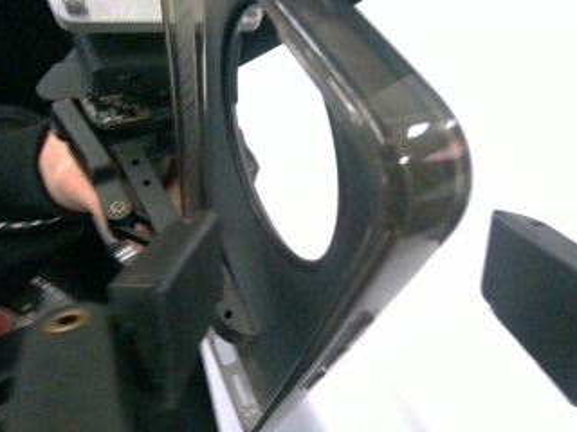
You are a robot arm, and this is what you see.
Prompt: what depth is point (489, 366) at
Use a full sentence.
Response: In this image, the depth of point (489, 366) is roughly 18.7 cm.

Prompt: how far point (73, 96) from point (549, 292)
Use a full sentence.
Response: The direct distance between point (73, 96) and point (549, 292) works out to 17.2 cm.

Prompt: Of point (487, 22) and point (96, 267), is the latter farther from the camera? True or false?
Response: True.

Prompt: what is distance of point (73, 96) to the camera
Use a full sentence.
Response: Looking through the camera, point (73, 96) is about 15.9 cm away.

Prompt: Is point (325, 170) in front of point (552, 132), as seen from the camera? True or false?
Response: False.

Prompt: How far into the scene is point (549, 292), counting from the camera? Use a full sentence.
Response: The distance from the camera to point (549, 292) is 7.1 cm.

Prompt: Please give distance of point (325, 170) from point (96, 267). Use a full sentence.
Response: The 3D distance between point (325, 170) and point (96, 267) comes to 25.7 cm.

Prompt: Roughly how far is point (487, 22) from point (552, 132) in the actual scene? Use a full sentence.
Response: Point (552, 132) lies at a distance from point (487, 22) of about 14.9 cm.

